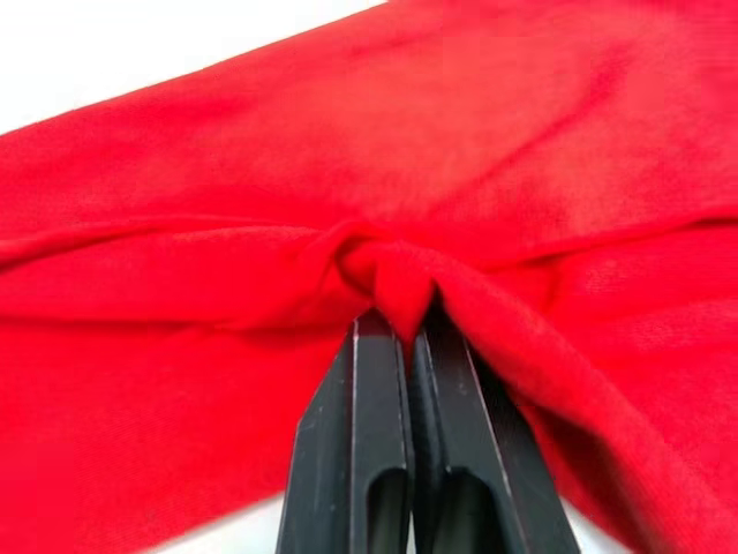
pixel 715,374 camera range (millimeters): 87
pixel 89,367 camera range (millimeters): 113
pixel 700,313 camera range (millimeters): 92
